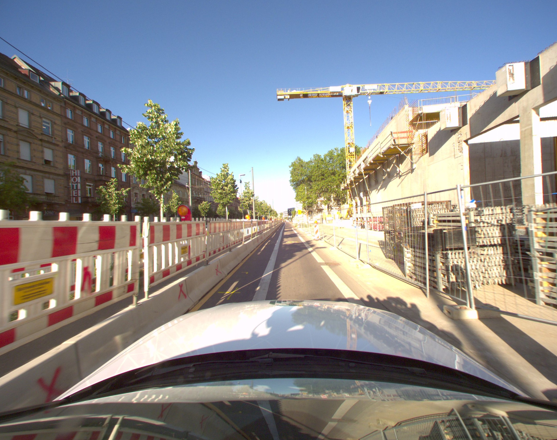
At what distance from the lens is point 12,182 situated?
19750mm

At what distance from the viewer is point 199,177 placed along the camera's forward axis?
73022 millimetres

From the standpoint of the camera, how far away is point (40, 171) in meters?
26.3

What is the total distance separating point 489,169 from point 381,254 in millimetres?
13962

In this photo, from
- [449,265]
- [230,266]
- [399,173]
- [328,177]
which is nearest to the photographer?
[449,265]

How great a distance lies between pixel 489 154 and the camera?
15014 mm

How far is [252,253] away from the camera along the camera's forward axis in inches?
389

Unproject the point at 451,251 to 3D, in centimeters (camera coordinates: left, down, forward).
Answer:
(-351, 63, 419)

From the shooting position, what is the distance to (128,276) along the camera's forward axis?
2.60 meters

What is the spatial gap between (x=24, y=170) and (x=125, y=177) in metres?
15.6

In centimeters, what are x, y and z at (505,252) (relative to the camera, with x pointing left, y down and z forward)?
(-459, 64, 413)

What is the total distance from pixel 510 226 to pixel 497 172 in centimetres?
1608

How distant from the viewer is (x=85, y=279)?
2071 mm

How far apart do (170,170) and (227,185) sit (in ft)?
33.3

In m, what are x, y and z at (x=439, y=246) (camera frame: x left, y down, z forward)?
(-3.19, 0.52, 4.08)

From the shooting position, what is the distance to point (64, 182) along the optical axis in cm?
2933

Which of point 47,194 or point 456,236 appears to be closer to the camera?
point 456,236

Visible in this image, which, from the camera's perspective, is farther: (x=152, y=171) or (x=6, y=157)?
(x=6, y=157)

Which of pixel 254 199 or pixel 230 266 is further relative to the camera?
pixel 254 199

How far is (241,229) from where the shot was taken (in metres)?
9.05

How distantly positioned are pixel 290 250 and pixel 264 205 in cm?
3743

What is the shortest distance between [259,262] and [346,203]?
2568 inches

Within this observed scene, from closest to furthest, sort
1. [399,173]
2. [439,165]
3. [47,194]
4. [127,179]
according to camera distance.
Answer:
[439,165] → [399,173] → [47,194] → [127,179]
